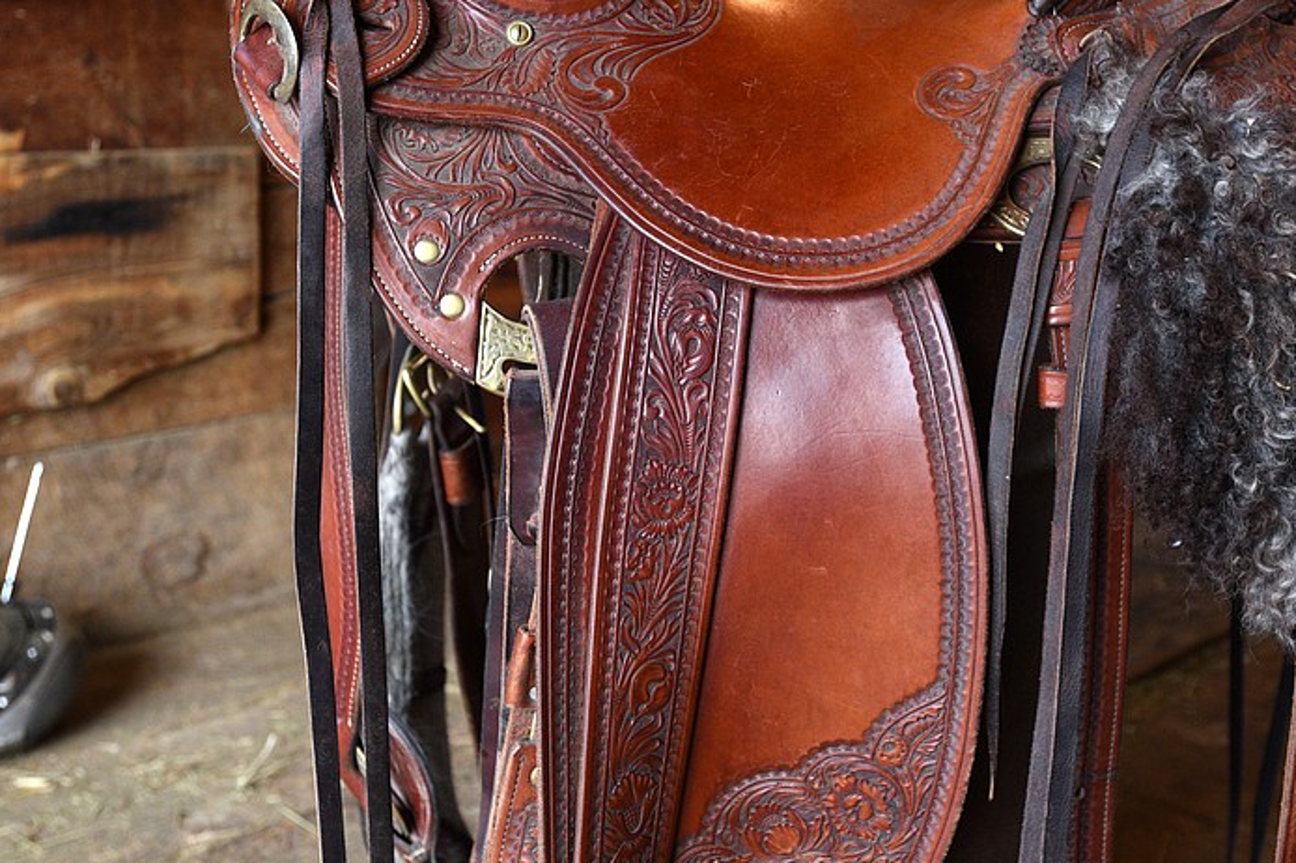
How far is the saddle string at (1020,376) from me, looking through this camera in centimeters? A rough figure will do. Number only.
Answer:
114
